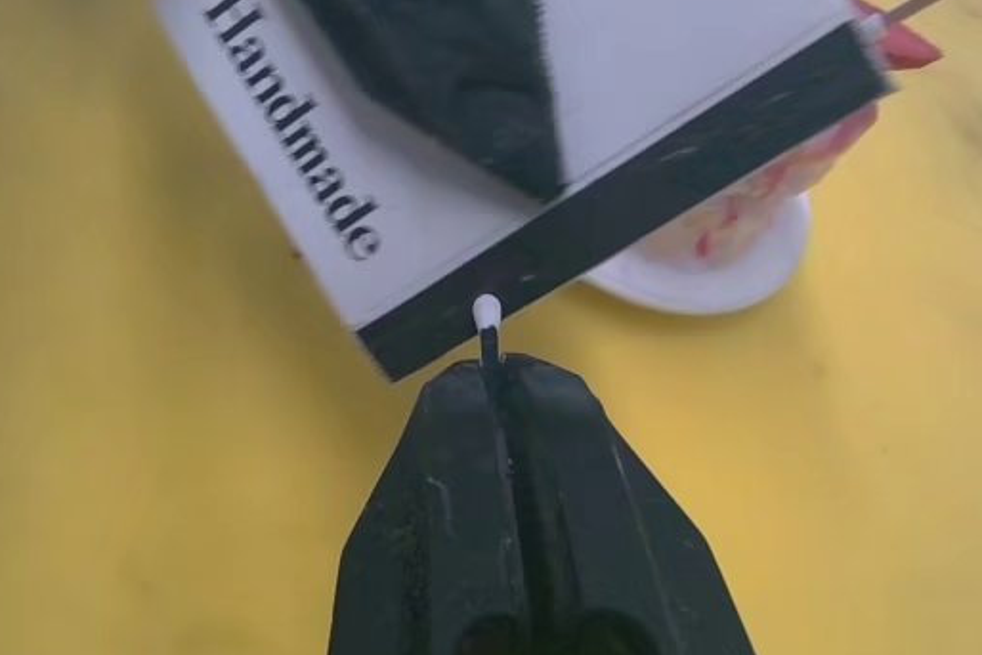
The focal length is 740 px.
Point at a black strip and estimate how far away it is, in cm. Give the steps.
Pixel: (828, 77)
Edges: (373, 353), (868, 57)
Size in pixels = √((868 - 373)² + (353 - 57)²) = 577 px
True size ≈ 7.7 cm
Depth = focal length · true size / size in pixels = 740 · 7.7 / 577 = 9.9 cm
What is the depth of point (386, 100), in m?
0.101
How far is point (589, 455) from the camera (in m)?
0.072
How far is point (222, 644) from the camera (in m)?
0.147
